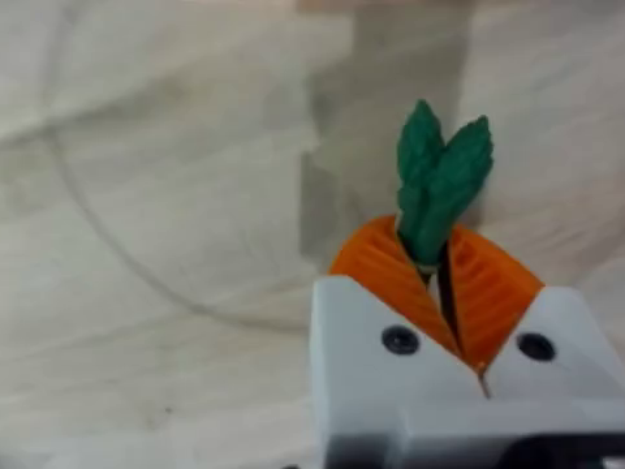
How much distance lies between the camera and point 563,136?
11.05 inches

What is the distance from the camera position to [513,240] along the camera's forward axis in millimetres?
299

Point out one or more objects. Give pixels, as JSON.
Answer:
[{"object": "dark-green leafy vegetable", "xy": [443, 170]}]

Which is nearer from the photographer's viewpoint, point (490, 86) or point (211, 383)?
point (490, 86)

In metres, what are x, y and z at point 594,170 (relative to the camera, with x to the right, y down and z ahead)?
(0.166, -0.038, 0.286)

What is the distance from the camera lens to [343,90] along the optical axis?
276 millimetres

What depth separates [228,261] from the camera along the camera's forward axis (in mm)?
308

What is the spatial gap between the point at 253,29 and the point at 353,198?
0.113 meters

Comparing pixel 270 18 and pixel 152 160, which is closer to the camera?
pixel 270 18

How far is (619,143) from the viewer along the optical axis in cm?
28.1

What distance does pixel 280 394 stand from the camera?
0.332 meters

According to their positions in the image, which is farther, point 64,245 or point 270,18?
point 64,245

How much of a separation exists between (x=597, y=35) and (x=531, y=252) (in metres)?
0.126

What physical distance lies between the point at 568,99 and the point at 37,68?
0.308m

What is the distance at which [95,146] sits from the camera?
0.950 feet

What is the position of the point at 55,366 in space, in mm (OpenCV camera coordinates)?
(-184, 95, 333)

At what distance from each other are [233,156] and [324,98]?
6.5 centimetres

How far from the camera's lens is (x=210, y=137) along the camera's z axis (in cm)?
28.6
